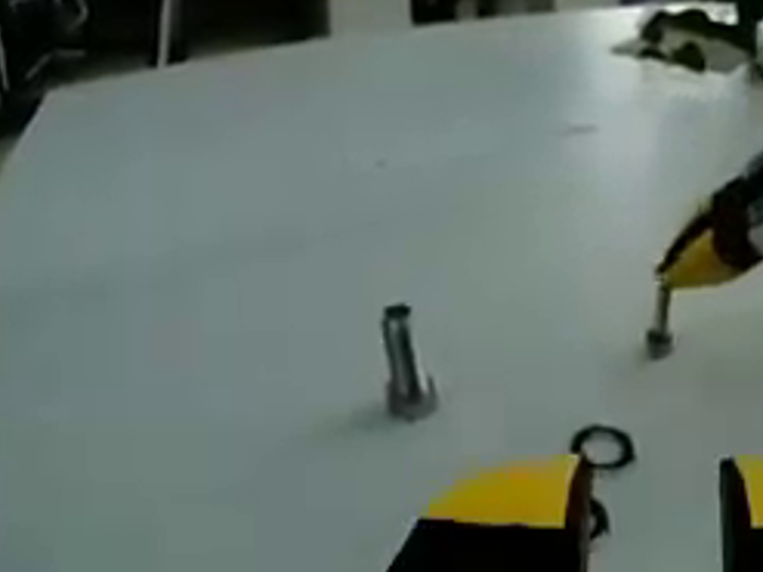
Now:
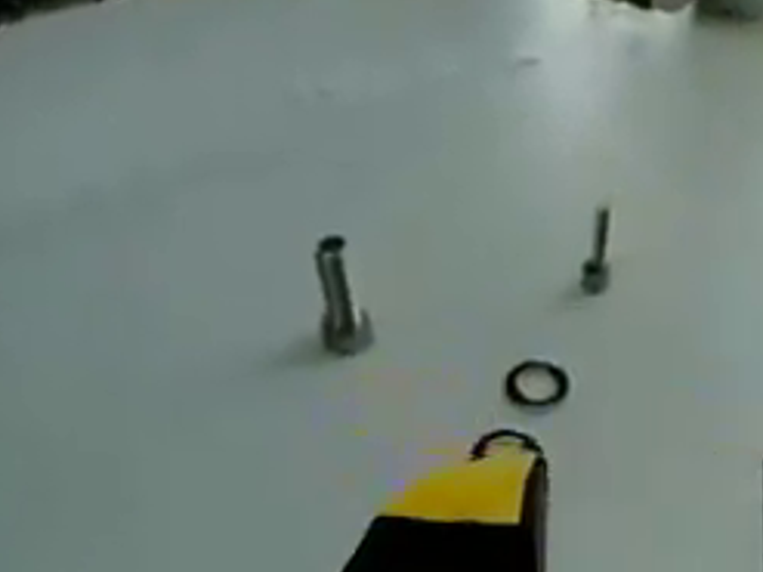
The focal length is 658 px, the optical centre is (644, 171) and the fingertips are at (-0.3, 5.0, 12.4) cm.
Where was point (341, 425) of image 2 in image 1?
[403, 486]
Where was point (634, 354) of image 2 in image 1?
[700, 419]
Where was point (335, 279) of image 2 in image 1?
[400, 347]
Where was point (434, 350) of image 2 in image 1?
[499, 415]
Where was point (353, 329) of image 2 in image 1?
[419, 395]
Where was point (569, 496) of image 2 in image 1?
[634, 557]
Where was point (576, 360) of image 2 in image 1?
[640, 426]
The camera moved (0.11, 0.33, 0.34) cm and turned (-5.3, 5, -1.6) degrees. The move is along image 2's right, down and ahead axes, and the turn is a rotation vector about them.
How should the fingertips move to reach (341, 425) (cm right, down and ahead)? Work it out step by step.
Same point in image 1: (403, 486)
Lens distortion: too large to triangulate
Depth by eye ≈ 28.7 cm
Right of the camera ≈ -15.2 cm
Down from the camera ≈ 12.7 cm
From the fingertips = (right, down, depth) − fingertips = (-15.2, 12.7, 28.7) − (-0.3, 5.0, 12.4) = (-14.9, 7.7, 16.3) cm
Between the fingers? no
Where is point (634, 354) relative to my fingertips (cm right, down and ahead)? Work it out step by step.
Same point in image 1: (700, 419)
Lens distortion: small
Without the rotation = (700, 419) rotated by (5.3, -5, 1.6) degrees = (636, 352)
Shift in x = 636 − 634 = 2 px, too small to triangulate
Depth by eye ≈ 37.1 cm
Right of the camera ≈ -0.6 cm
Down from the camera ≈ 10.6 cm
From the fingertips = (right, down, depth) − fingertips = (-0.6, 10.6, 37.1) − (-0.3, 5.0, 12.4) = (-0.3, 5.6, 24.7) cm
Between the fingers? no
